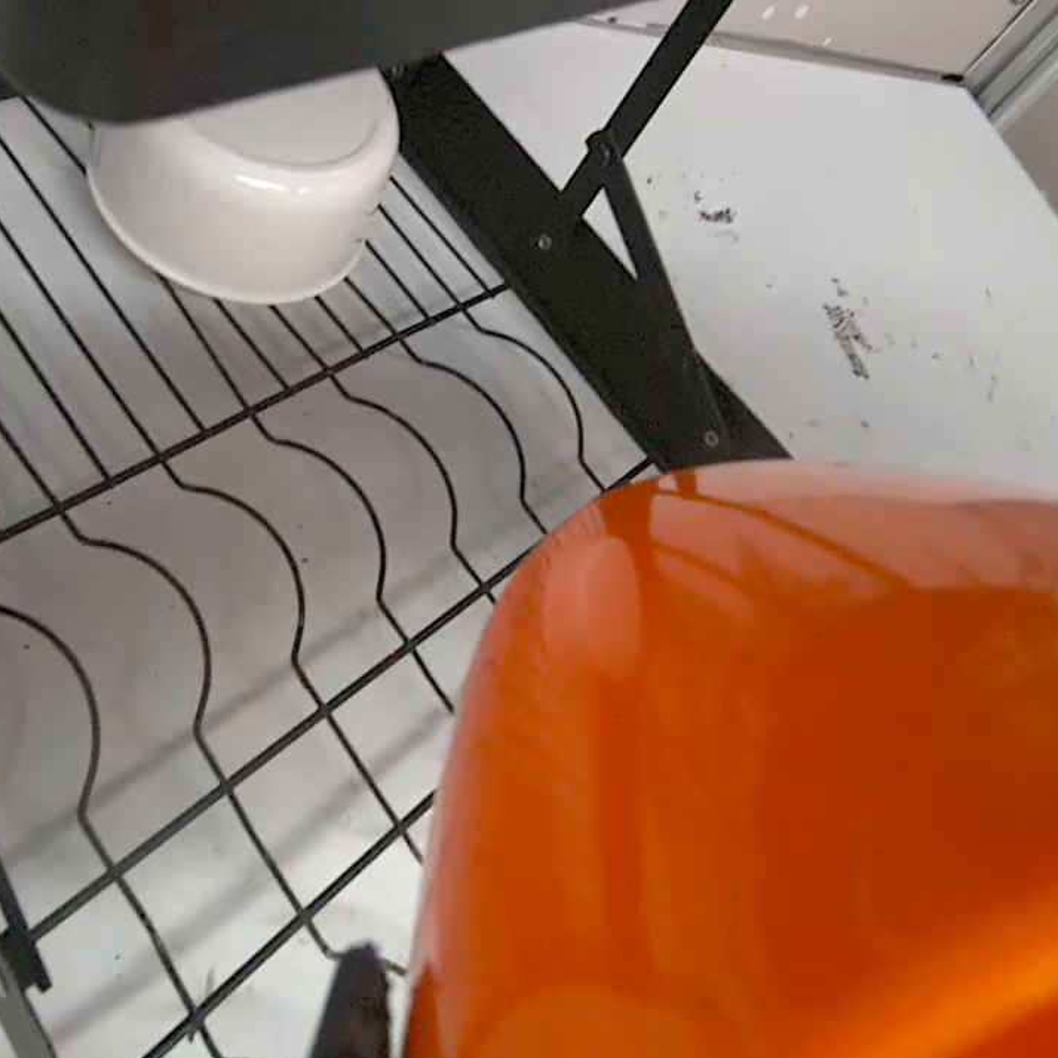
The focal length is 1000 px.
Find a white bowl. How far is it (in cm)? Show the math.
Pixel: (247, 193)
Opposite edges: (111, 231), (388, 173)
Size in pixels = sqrt((388 - 111)^2 + (231 - 173)^2) = 283 px
Actual size: about 9.7 cm
Distance from the camera = focal length * actual size / size in pixels = 1000 * 9.7 / 283 = 34.3 cm
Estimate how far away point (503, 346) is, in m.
0.40
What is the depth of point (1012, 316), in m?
0.61
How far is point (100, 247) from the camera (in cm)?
35.8
